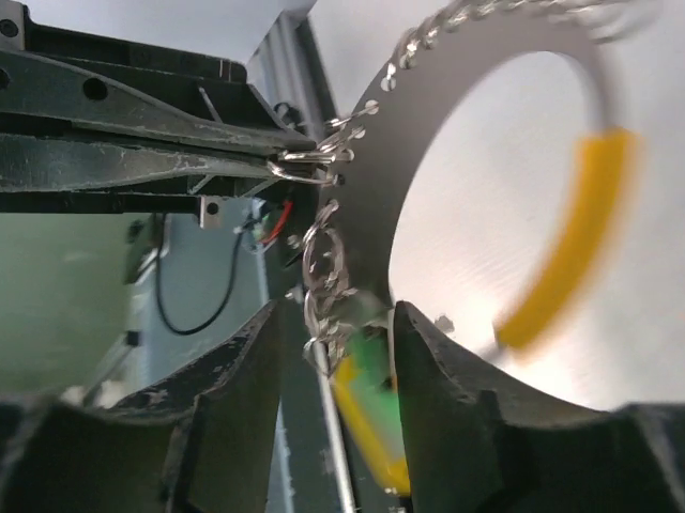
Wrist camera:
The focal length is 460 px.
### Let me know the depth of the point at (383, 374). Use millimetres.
About 153mm

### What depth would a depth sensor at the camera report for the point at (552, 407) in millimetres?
About 67mm

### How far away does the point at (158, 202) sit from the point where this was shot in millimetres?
About 215mm

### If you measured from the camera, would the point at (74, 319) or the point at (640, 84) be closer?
The point at (640, 84)

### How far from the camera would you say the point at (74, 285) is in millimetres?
About 1968mm

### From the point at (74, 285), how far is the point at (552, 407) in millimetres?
About 2241mm

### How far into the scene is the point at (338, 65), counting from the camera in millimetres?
About 507mm

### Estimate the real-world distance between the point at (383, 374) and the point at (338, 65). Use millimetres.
About 433mm

